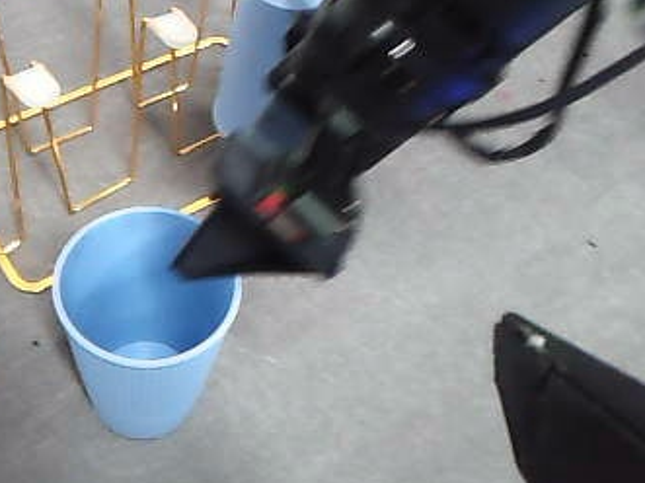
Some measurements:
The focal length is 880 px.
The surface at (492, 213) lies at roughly 585 mm from the camera.
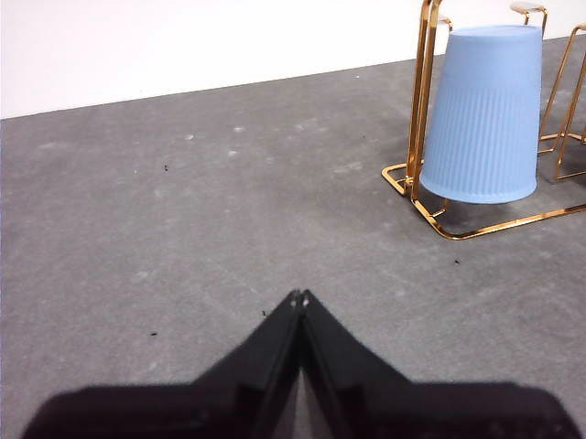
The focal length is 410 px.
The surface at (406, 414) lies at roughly 52 mm from the camera.
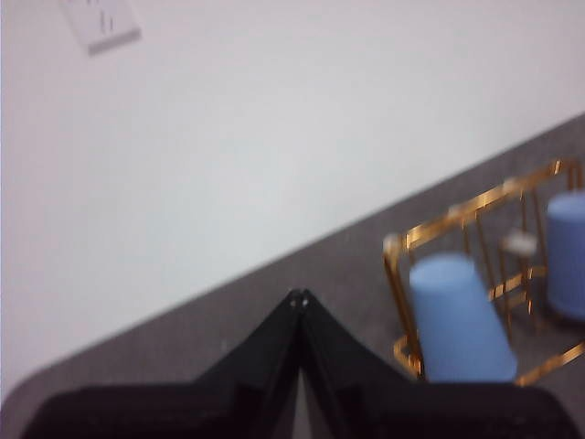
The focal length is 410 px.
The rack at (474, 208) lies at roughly 419 mm from the camera.
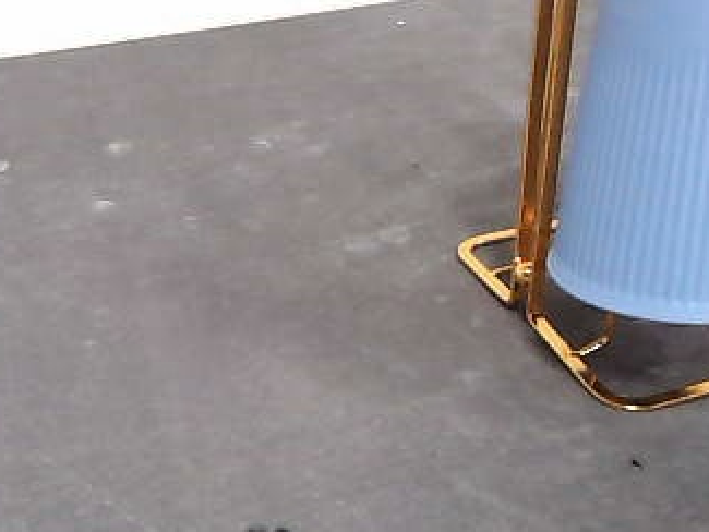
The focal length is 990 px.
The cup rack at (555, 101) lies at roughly 356 mm from the camera.
